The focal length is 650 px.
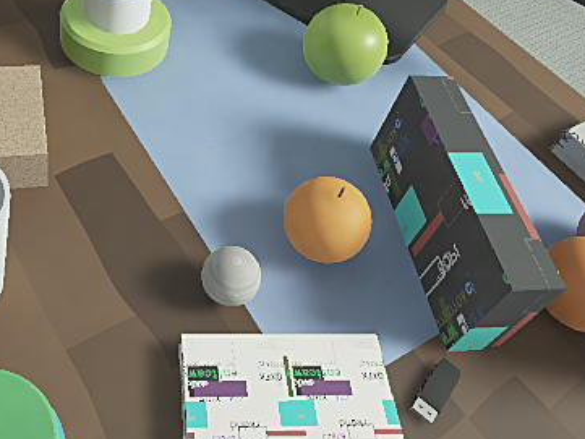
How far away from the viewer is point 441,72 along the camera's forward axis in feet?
2.188

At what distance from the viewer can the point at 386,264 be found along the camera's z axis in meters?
0.514

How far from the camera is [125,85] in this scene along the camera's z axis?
547 mm

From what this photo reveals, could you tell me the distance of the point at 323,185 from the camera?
0.468 m

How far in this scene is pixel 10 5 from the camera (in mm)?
566

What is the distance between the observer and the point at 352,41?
1.843 feet

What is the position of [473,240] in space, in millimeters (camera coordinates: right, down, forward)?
(114, 11, 448)

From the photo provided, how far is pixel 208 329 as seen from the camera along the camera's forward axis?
44.4 cm

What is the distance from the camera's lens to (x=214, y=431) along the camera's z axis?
15.49 inches

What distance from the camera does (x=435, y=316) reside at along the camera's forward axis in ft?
1.630
